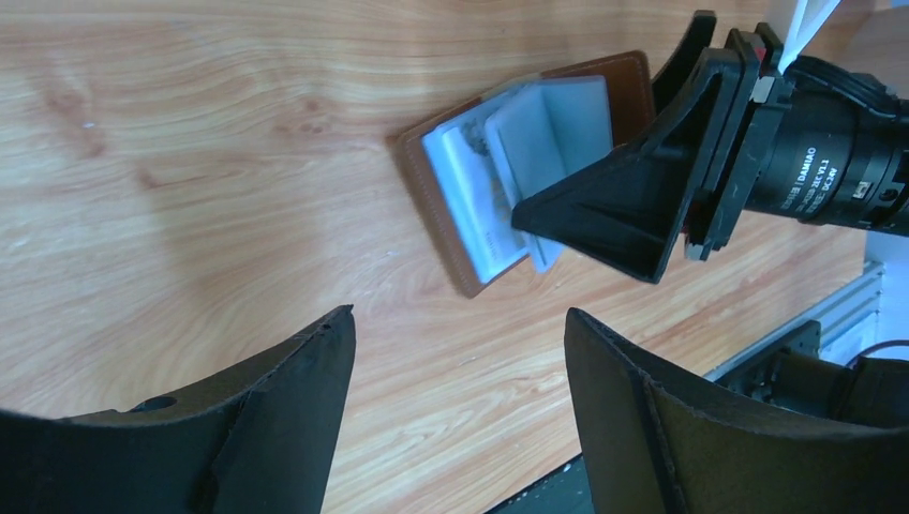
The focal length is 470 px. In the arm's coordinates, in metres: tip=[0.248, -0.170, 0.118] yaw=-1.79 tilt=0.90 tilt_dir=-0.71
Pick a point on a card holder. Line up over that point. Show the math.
Card holder: pixel (623, 69)
Where the gripper would land: (350, 269)
Gap right in the image: about 0.115 m
Gap up in the image: about 0.103 m
Image right, in the arm's axes = (cos(yaw), sin(yaw)) = (cos(-1.79), sin(-1.79)) = (-0.217, -0.976)
Image up, in the arm's axes = (-sin(yaw), cos(yaw)) = (0.976, -0.217)
Move = gap right * image right + gap up * image up = 0.115 * (-0.217, -0.976) + 0.103 * (0.976, -0.217) = (0.076, -0.135) m
New position = tip + move = (0.248, -0.170) + (0.076, -0.135) = (0.324, -0.305) m
Length of the move = sqrt(0.076^2 + (-0.135)^2) = 0.155 m
Lined up already (within 0.02 m)? 0.155 >= 0.02, so no
